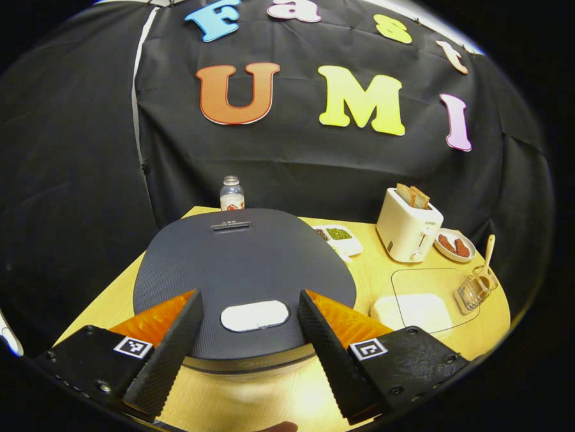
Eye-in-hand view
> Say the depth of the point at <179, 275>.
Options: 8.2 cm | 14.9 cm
14.9 cm
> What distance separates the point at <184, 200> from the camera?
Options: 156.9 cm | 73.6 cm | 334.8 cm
73.6 cm
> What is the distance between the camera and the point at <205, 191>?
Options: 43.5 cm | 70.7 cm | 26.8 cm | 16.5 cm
70.7 cm
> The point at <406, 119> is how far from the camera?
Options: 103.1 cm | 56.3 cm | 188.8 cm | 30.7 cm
56.3 cm
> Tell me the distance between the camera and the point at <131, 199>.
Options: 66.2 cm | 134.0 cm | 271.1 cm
66.2 cm
